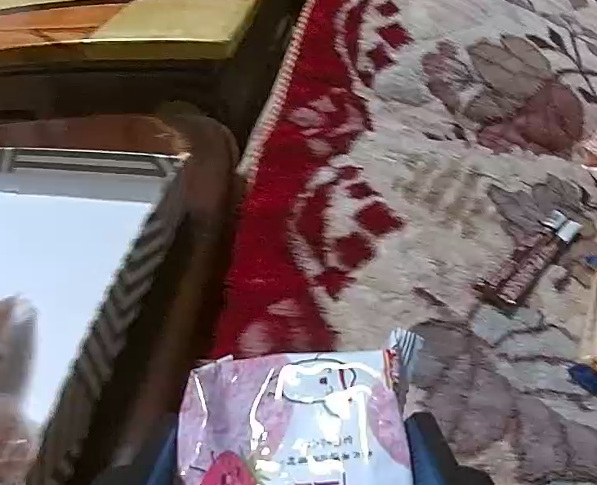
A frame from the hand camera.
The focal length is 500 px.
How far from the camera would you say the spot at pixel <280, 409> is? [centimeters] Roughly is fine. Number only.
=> 11
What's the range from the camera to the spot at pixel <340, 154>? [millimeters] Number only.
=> 384
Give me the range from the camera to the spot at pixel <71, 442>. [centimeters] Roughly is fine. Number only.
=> 18
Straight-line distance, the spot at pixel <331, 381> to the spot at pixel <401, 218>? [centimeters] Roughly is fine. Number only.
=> 23
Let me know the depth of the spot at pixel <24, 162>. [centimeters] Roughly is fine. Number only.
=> 30
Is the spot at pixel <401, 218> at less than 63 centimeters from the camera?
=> Yes
